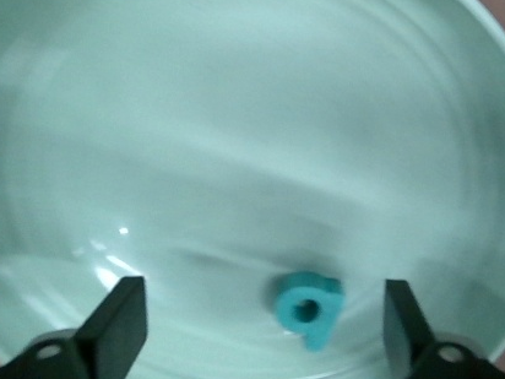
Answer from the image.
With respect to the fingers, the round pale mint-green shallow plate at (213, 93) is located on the left.
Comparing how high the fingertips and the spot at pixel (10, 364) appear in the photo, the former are higher.
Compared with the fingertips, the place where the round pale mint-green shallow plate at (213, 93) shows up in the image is higher.
